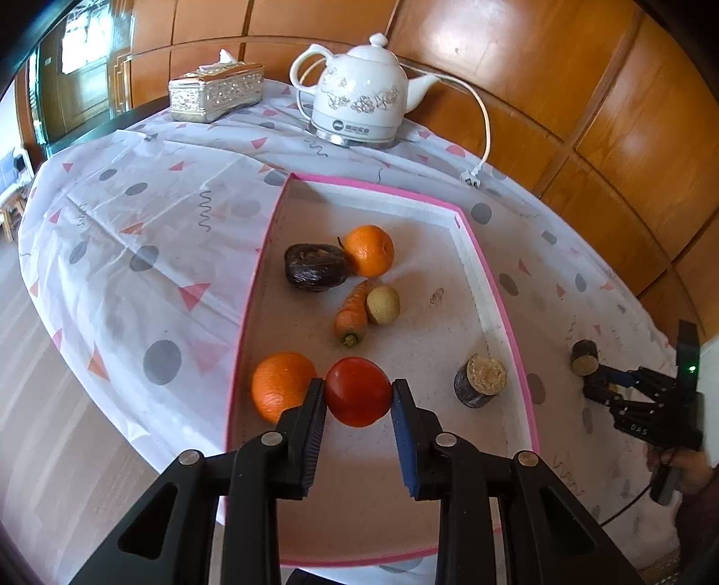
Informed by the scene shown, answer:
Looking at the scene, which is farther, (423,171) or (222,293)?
(423,171)

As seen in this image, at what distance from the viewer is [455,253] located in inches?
10.66

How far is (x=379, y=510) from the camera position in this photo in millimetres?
130

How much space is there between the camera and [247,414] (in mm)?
142

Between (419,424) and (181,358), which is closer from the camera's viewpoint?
(419,424)

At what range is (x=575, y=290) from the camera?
1.112 ft

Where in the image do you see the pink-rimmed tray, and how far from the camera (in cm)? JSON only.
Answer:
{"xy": [503, 324], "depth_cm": 19.7}

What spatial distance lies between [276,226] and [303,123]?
12.54 inches

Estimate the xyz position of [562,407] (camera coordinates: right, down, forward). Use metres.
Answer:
(0.203, 0.093, 0.206)

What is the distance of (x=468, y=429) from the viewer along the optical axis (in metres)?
0.170

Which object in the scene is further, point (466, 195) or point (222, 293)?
point (466, 195)

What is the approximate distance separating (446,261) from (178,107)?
54.3 centimetres

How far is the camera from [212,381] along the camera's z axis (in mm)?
151

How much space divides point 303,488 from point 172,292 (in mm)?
177

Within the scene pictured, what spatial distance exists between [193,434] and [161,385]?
0.037 m

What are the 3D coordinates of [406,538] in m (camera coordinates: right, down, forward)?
(0.029, 0.133, 0.121)

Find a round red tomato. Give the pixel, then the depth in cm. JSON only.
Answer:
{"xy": [357, 390], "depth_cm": 10.3}

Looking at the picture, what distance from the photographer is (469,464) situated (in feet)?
0.207

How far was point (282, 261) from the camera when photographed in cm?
20.9
